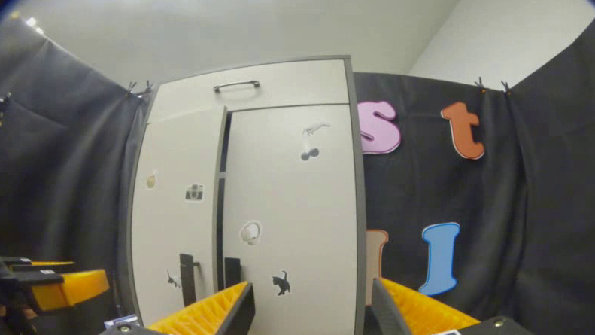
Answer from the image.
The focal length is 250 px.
the spot at pixel column 480, row 164 distance to camera = 72.3cm
sensor-to-spot at pixel column 177, row 144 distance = 45.6cm
the spot at pixel column 457, row 159 vs the spot at pixel column 338, row 104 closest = the spot at pixel column 338, row 104
deeper object, the spot at pixel column 303, row 87 vs the spot at pixel column 437, row 241 = the spot at pixel column 437, row 241
estimated 3D distance, the spot at pixel column 177, row 144 to the spot at pixel column 338, row 104 = 34.6cm
